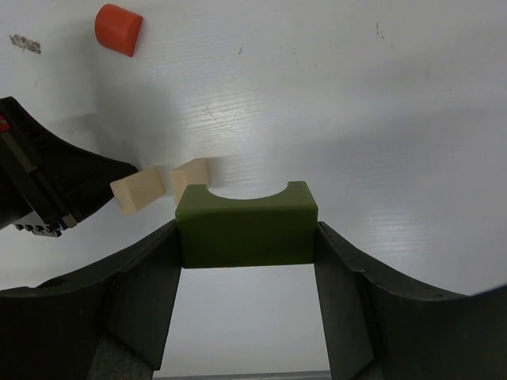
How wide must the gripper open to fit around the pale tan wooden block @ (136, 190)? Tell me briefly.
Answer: About 0.029 m.
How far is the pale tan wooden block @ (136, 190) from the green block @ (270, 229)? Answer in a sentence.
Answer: I get 0.175 m.
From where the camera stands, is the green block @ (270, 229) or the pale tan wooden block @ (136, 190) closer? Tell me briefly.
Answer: Going with the green block.
